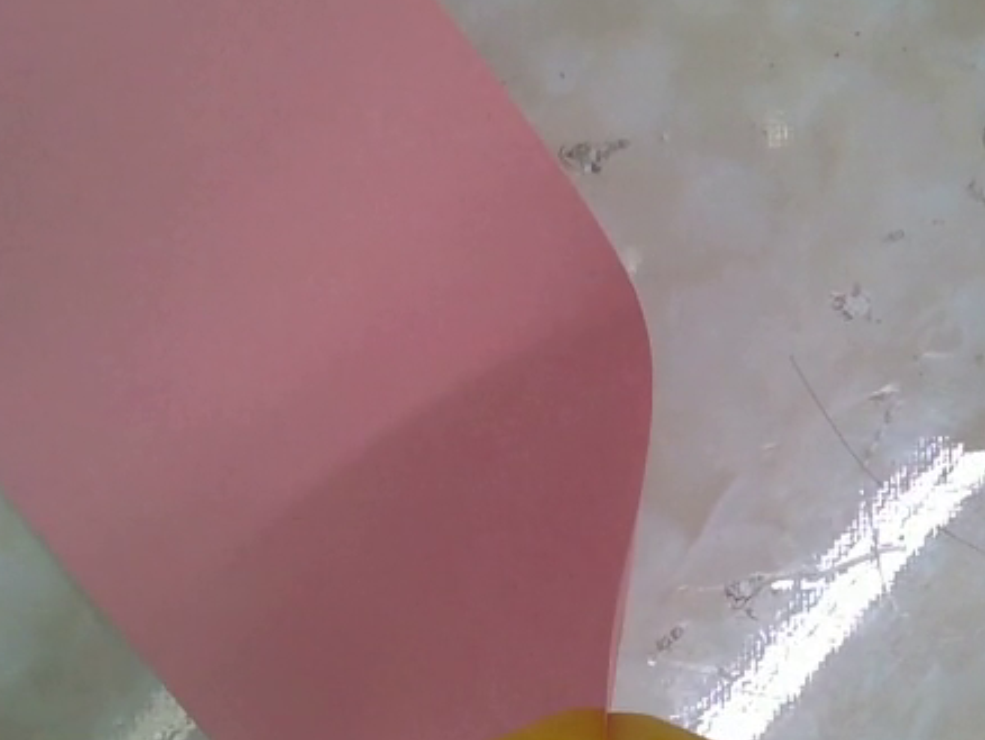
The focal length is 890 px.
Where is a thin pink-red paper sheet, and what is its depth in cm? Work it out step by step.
Position in the image: (264, 304)
Edge pixels: (5, 491), (504, 100)
Apparent size = √((504 − 5)² + (491 − 100)²) = 634 px
True size ≈ 10.1 cm
Depth = focal length × true size ÷ apparent size = 890 × 10.1 ÷ 634 = 14.2 cm
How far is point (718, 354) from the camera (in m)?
0.157
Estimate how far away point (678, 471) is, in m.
0.155
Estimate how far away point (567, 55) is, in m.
0.153
